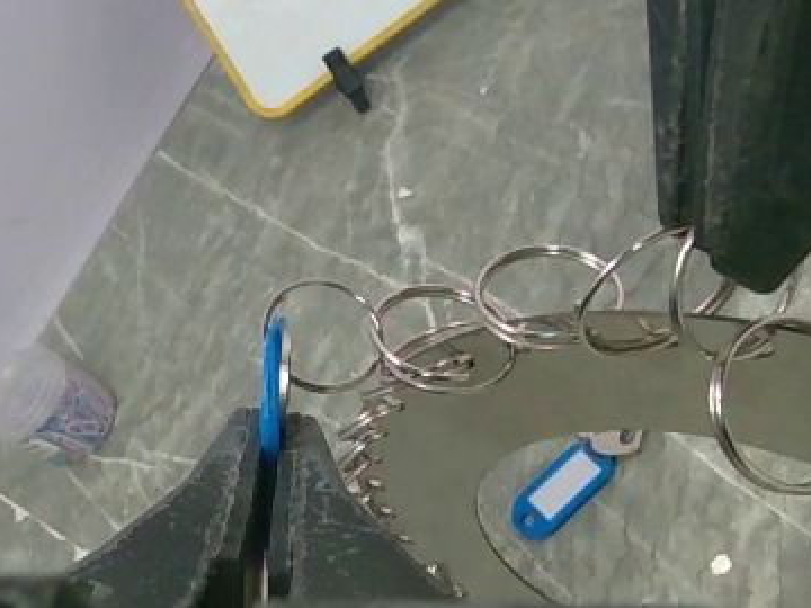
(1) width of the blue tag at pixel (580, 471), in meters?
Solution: ~0.022 m
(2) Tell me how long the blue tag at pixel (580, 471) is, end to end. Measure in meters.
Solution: ~0.046 m
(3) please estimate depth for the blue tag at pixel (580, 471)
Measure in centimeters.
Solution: ~35.6 cm
